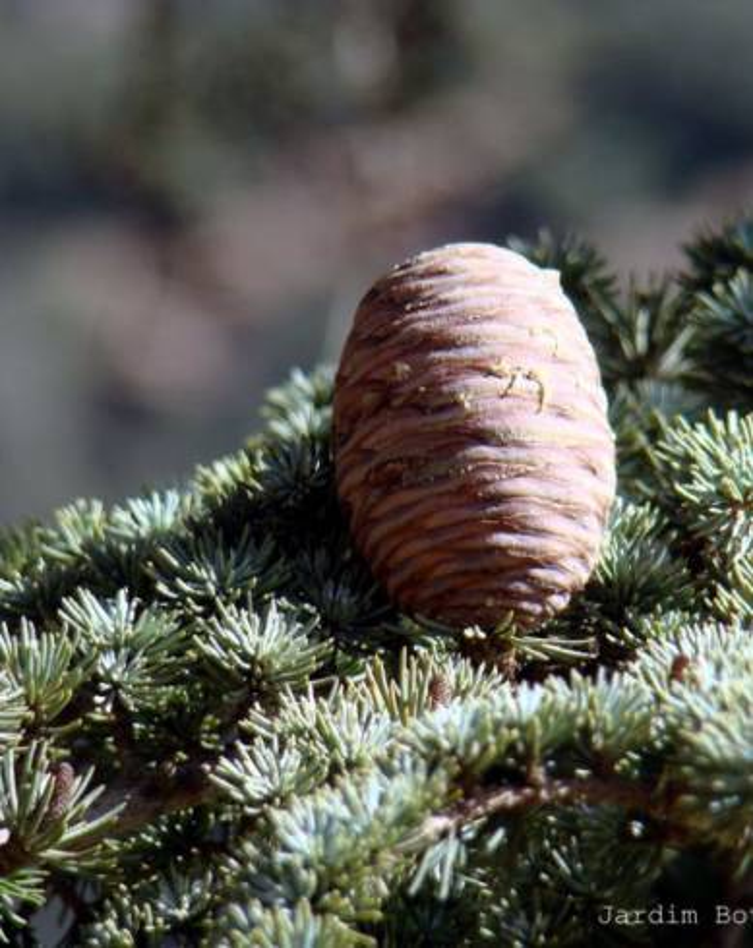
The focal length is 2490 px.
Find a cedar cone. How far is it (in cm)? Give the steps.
Pixel: (473, 438)
Endpoints: (453, 244), (492, 627)
Span in the image = sqrt((492 - 453)**2 + (627 - 244)**2) = 385 px
Physical span ~ 7.9 cm
Depth = focal length * physical span / span in the image = 2490 * 7.9 / 385 = 51.1 cm
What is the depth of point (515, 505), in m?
0.502
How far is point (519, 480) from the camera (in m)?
0.504
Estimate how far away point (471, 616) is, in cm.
50.1
